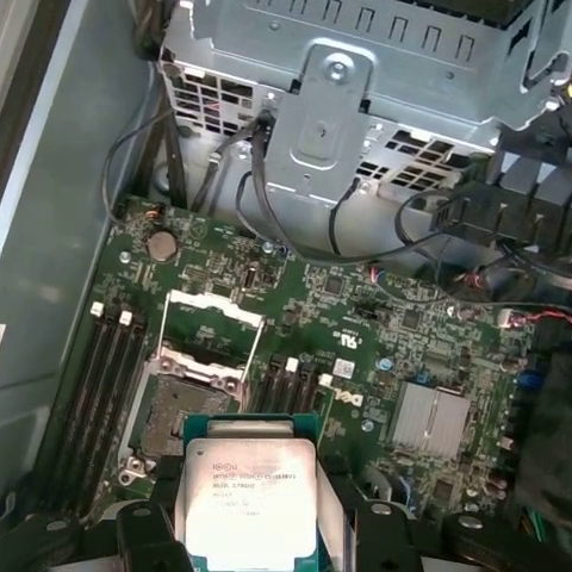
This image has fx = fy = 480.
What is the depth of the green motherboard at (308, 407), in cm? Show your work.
Real size ≈ 30.4 cm
Edges: (75, 340), (498, 463)
Apparent size = √((498 − 75)² + (463 − 340)²) = 441 px
Distance from the camera = focal length × real size / apparent size = 480 × 30.4 / 441 = 33.1 cm
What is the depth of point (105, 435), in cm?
32.1
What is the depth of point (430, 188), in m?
0.329
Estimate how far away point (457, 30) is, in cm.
25.8
